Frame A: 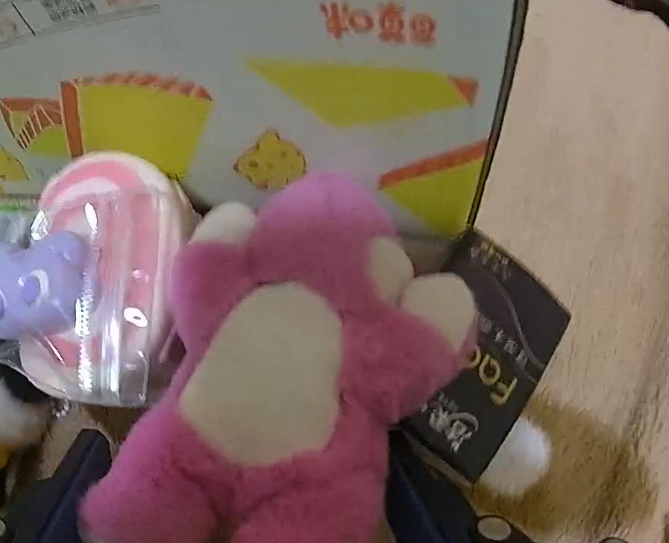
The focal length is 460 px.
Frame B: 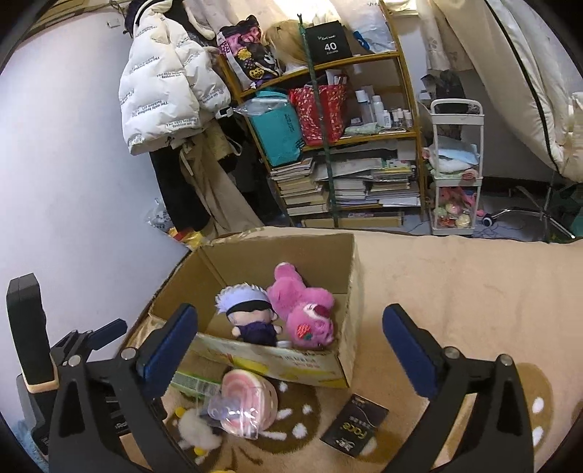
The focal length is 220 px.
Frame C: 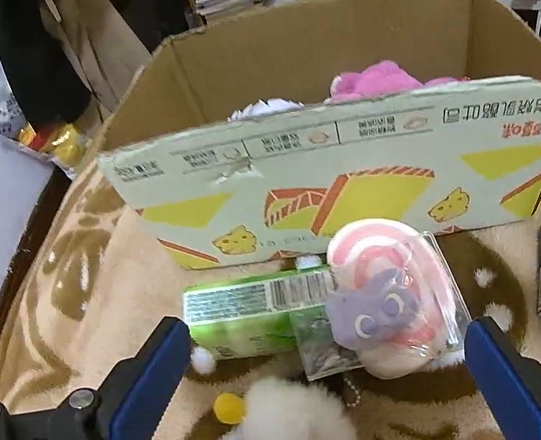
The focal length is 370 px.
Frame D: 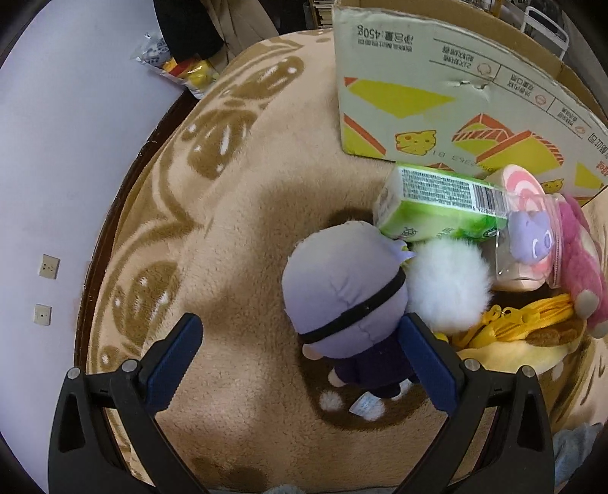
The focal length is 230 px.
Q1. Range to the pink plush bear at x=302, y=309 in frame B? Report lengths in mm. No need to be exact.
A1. Looks like 238 mm.

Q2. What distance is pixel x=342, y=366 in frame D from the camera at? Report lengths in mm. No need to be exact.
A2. 112 mm.

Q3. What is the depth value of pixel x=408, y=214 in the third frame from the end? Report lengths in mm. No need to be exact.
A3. About 953 mm.

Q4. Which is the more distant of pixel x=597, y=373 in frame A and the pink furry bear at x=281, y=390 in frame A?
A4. The farther one is pixel x=597, y=373 in frame A.

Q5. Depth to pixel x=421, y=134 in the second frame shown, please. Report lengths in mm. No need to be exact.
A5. Approximately 717 mm.

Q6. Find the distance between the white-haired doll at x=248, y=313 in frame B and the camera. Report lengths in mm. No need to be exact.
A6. It's roughly 286 mm from the lens.

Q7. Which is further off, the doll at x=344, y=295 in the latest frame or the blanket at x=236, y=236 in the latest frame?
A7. The more distant is the blanket.

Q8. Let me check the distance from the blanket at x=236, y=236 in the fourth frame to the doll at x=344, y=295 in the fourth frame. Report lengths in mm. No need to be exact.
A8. About 99 mm.

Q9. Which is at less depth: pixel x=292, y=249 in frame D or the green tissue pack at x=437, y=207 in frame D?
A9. Should be the green tissue pack at x=437, y=207 in frame D.

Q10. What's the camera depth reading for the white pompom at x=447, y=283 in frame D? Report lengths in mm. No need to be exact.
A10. About 99 mm from the camera.

